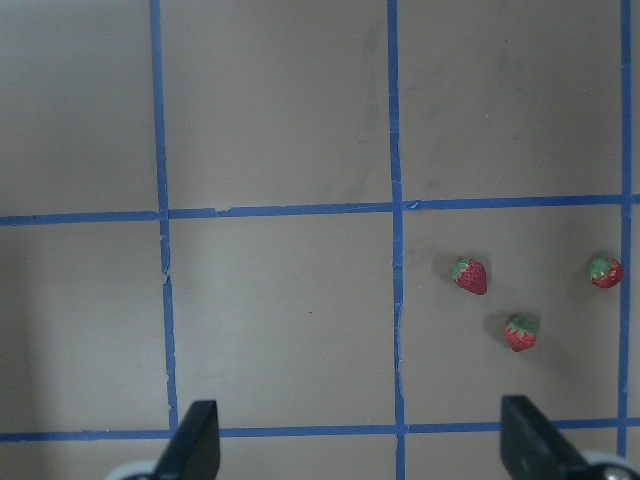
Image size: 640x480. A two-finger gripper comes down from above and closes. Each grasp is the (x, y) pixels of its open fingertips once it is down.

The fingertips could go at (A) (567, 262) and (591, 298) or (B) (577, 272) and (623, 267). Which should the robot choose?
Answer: B

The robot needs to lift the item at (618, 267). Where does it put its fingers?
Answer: [[595, 295], [606, 247]]

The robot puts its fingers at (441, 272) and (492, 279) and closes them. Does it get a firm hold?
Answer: Yes

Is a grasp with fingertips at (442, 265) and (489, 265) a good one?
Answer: Yes

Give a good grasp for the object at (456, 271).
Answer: [[457, 297], [477, 250]]

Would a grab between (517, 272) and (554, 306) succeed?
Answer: No

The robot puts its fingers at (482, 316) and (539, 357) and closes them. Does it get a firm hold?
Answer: Yes

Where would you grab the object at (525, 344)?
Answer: [[509, 355], [516, 308]]

